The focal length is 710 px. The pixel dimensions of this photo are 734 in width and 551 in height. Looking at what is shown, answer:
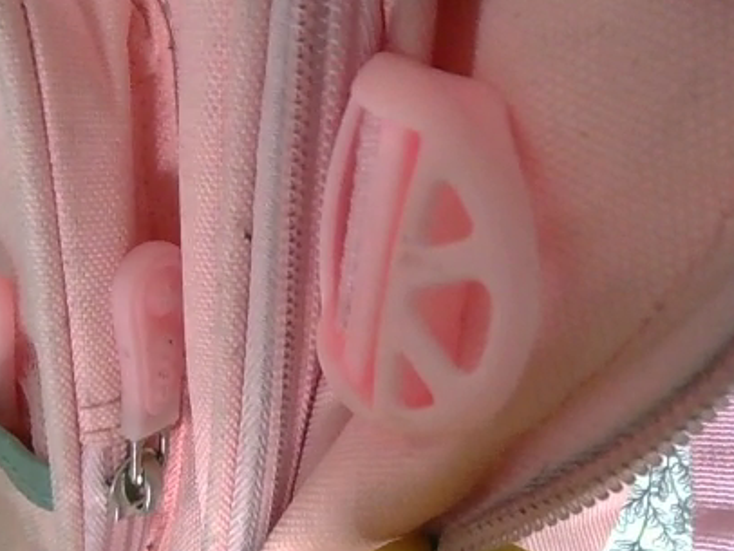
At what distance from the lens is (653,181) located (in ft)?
0.212

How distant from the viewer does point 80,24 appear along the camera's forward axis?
0.099 m

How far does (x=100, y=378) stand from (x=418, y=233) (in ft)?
0.191

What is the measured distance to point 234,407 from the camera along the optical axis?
94 mm

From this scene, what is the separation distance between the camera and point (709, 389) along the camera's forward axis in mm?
63

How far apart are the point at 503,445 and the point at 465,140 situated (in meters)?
0.034

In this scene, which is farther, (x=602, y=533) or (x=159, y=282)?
(x=602, y=533)

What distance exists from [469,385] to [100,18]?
0.071 meters

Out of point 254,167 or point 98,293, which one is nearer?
point 254,167

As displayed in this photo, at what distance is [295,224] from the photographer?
0.083 m

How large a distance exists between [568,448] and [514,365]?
10mm

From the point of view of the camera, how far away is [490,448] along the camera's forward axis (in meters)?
0.078

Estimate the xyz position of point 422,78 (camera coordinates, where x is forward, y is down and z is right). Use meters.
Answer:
(0.072, -0.020, 0.006)

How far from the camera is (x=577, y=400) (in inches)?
2.85

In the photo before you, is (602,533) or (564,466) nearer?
(564,466)

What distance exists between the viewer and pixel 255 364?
91 mm

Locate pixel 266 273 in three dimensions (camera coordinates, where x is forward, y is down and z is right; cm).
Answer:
(8.5, 0.0, -1.2)

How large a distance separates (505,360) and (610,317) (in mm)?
12

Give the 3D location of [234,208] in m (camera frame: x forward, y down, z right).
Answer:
(0.085, -0.008, -0.015)

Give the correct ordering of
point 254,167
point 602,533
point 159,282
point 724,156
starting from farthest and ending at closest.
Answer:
point 602,533 > point 159,282 > point 254,167 > point 724,156

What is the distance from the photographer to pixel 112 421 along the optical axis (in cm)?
10.8

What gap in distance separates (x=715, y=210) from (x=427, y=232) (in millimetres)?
28

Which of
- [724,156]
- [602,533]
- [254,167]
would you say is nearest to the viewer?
[724,156]
